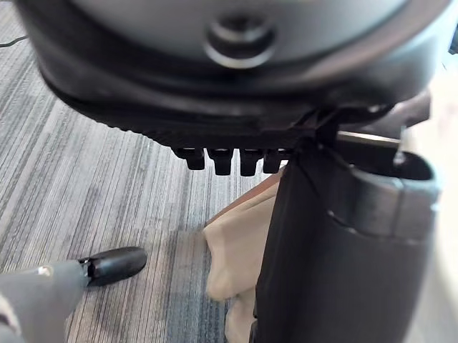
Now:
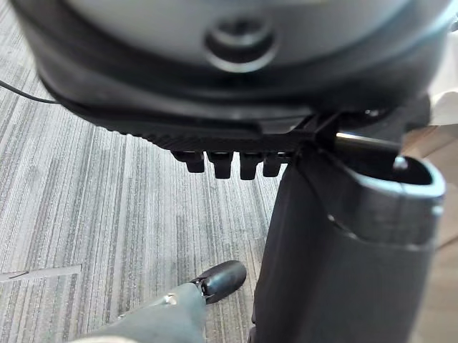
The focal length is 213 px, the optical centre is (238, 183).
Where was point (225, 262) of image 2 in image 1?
[126, 247]
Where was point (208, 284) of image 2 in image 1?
[97, 266]
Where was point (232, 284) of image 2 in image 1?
[126, 271]
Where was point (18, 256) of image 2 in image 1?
out of view
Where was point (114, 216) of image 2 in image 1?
[16, 169]
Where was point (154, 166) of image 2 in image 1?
[81, 129]
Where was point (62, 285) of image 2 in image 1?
out of view
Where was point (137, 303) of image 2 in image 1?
[12, 268]
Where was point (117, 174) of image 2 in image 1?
[35, 126]
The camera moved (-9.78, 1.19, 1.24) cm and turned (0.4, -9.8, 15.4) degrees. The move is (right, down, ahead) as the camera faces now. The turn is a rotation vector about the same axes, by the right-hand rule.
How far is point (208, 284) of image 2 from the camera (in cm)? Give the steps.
Match in image 1: (97, 266)
Lens distortion: small
Corrected for the turn = (97, 266) rotated by (-0.4, 9.8, -15.4) degrees = (168, 288)
Parallax in x = 168 − 208 = -40 px
Pixels from centre = 168 − 238 = -70 px
Depth = (focal length × move right − pixels from centre × move ahead) / parallax = (213 × (-9.78) − (-70) × 1.24) / (-40) = (-2083.14 − (-86.8)) / (-40) = -1996.34 / (-40) = 49.9 cm
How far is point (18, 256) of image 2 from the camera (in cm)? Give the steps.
Match in image 1: out of view, so can't triangulate
Depth by eye ≈ 50.8 cm
